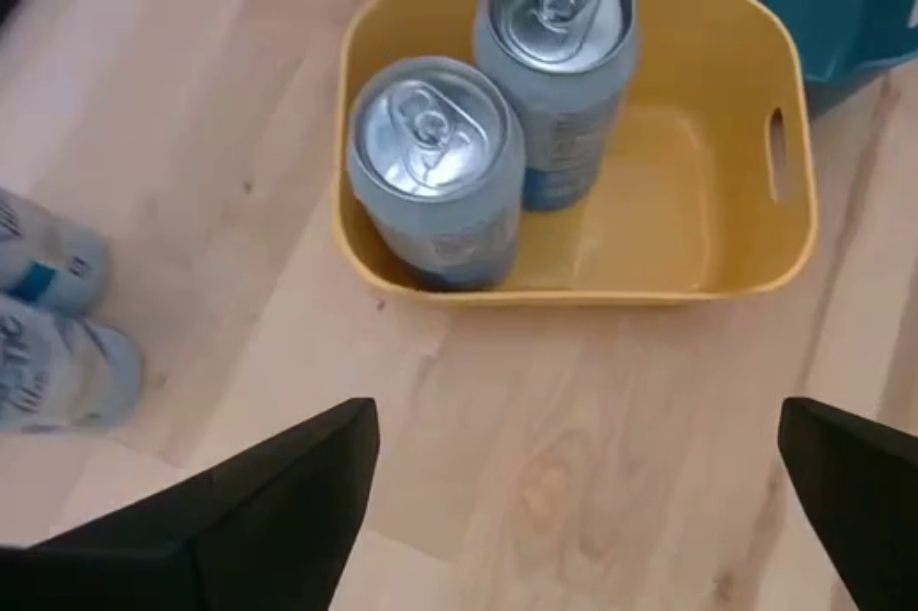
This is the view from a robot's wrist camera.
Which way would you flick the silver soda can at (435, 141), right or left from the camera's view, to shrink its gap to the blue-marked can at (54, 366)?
Left.
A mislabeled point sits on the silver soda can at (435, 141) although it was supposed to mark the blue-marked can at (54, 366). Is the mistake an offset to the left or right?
Right.
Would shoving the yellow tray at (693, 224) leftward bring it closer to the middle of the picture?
Yes.
